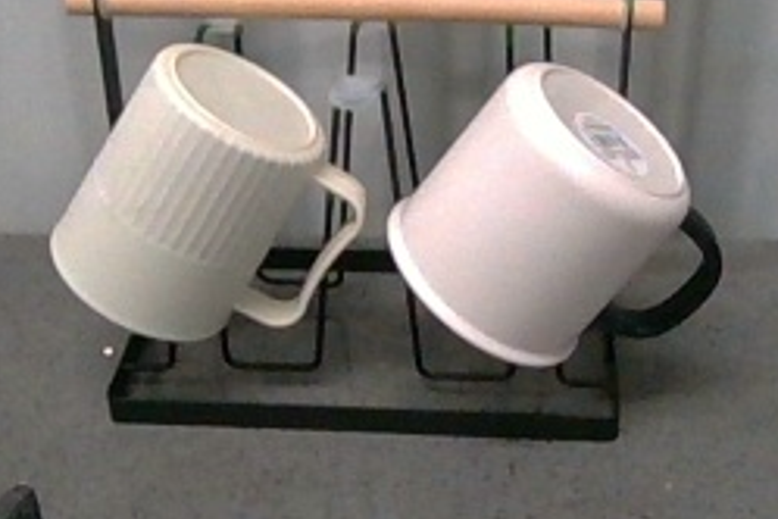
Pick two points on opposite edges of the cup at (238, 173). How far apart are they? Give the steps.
Actual size ≈ 11.4 cm
Edge pixels: (146, 333), (289, 88)
Apparent size = √((289 − 146)² + (333 − 88)²) = 284 px
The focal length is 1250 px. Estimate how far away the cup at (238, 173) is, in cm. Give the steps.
Distance from the camera = focal length × actual size ÷ apparent size = 1250 × 11.4 ÷ 284 = 50.2 cm
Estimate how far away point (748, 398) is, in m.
0.574
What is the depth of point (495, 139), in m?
0.465
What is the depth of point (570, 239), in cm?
45.6
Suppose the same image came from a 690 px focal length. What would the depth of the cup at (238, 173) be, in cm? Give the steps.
Distance from the camera = focal length × actual size ÷ apparent size = 690 × 11.4 ÷ 284 = 27.7 cm
